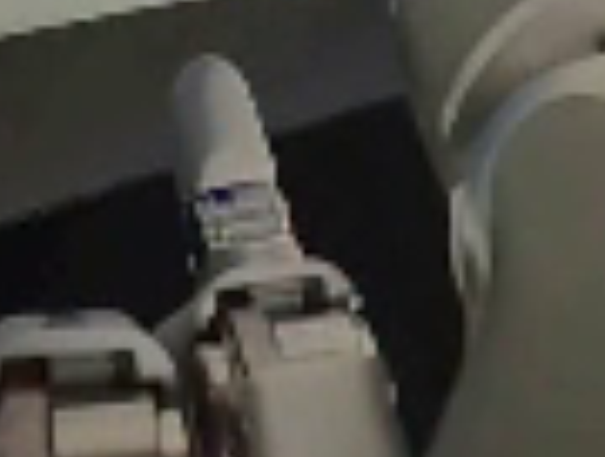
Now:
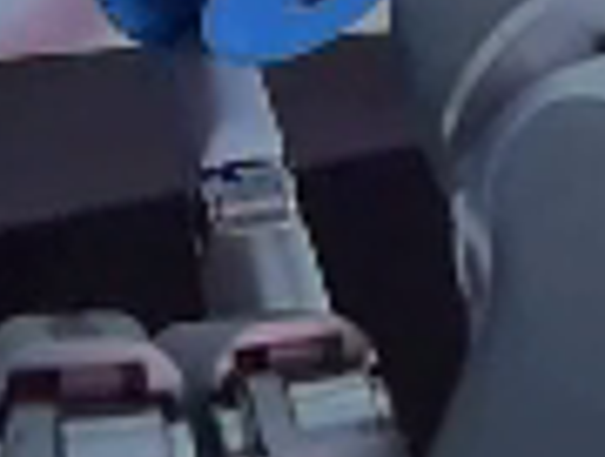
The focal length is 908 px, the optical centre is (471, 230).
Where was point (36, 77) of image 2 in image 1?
[82, 44]
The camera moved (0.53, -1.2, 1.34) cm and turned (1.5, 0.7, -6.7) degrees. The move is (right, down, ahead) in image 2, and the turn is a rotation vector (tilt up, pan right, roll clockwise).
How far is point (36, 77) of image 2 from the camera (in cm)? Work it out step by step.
In image 1: (82, 44)
Lens distortion: too large to triangulate
Depth by eye ≈ 16.4 cm
